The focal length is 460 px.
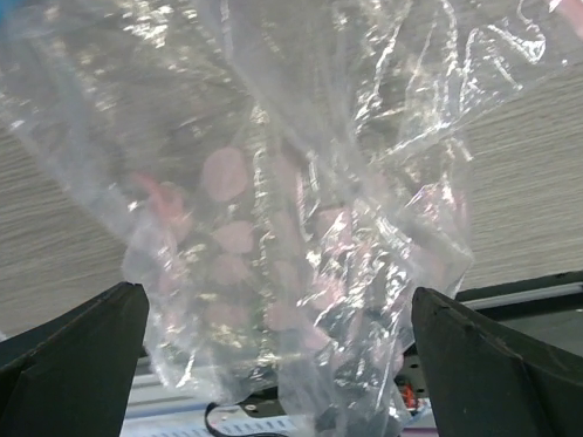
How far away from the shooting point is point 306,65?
187mm

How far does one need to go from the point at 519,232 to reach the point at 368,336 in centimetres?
11.7

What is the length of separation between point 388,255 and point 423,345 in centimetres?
12.3

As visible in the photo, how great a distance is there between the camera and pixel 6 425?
7.3cm

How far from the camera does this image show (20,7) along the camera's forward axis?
172mm

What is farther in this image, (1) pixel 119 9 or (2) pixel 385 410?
(2) pixel 385 410

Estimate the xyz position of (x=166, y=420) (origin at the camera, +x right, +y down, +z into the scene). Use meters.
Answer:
(-0.119, 0.193, 0.429)

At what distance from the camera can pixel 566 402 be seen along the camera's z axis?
68 mm

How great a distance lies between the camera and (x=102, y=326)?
0.112m

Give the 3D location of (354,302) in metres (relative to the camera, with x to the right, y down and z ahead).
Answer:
(0.039, 0.052, 0.283)

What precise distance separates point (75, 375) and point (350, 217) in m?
0.166

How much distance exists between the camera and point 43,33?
0.179 meters

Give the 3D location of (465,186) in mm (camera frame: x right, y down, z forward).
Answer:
(86, -16, 229)

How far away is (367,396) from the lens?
323 mm

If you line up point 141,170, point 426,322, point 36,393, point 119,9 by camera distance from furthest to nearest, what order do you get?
point 141,170 > point 119,9 > point 426,322 > point 36,393

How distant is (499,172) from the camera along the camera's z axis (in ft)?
0.732

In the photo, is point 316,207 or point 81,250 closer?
point 316,207

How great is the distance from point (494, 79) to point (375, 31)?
0.055 metres

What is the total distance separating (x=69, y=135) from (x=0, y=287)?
0.477 feet

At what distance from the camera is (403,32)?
0.178 meters

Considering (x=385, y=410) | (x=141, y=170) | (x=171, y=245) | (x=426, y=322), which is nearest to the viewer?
(x=426, y=322)
